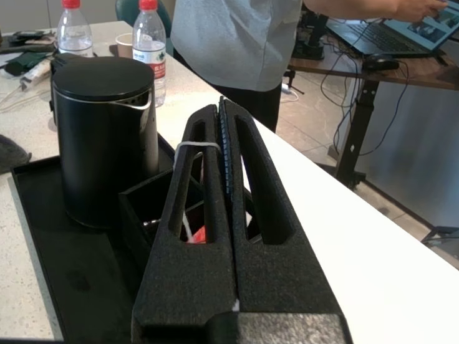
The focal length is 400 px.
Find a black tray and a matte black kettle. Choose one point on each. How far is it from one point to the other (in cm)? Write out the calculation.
Black tray: at (91, 269), depth: about 46.0 cm
Matte black kettle: at (102, 85), depth: about 44.8 cm
Gap across the image: about 21.0 cm
Depth gap = 46.0 - 44.8 = 1.2 cm
Distance = sqrt(gap across the image^2 + depth gap^2) = sqrt(21.0^2 + 1.2^2) = 21.0 cm
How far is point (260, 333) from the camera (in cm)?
6.2
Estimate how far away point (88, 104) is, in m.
0.43
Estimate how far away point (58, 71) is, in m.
0.48
